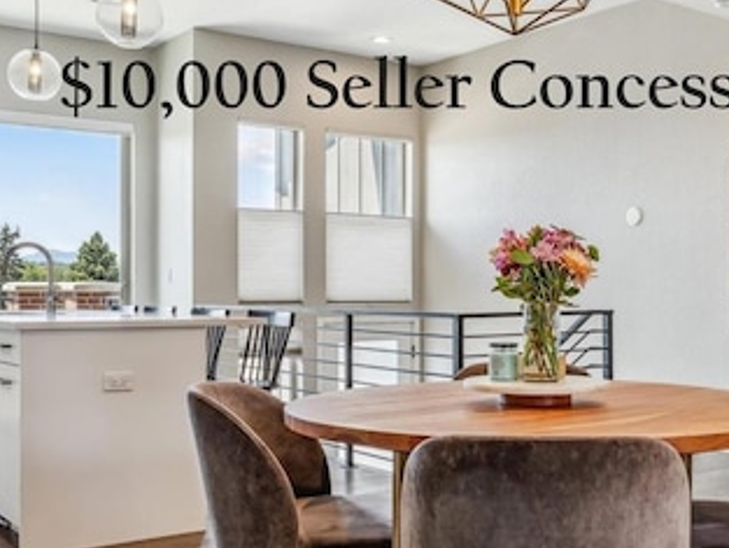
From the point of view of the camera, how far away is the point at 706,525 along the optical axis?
2.09 metres

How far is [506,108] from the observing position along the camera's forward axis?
7.64m

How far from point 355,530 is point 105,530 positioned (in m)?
2.04

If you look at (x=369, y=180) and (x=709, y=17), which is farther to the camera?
(x=369, y=180)

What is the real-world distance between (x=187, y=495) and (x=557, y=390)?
2.28 m

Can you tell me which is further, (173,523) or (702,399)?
(173,523)

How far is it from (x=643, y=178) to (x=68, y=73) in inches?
172

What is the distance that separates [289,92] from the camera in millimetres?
7913

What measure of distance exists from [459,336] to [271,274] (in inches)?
129

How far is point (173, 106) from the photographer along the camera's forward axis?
7.68 m

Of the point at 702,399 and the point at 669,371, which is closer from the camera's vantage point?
the point at 702,399

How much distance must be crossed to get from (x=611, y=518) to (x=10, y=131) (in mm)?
6896

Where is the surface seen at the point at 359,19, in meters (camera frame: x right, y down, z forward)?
(-0.02, -1.85, 7.12)

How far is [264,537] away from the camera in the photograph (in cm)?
207

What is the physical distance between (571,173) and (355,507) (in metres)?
5.10

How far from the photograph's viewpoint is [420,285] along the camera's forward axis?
8.52 meters

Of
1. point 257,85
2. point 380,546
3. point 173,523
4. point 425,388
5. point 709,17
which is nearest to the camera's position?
point 380,546

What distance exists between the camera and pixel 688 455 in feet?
6.17

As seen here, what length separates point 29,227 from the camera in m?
7.62

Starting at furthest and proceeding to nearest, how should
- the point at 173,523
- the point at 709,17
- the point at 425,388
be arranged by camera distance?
the point at 709,17 > the point at 173,523 > the point at 425,388

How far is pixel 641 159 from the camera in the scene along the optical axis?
6.49 meters

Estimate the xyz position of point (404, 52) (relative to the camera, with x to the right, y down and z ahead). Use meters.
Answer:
(0.34, -1.83, 8.07)

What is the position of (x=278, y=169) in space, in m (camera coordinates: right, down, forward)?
(-0.69, -0.85, 8.00)
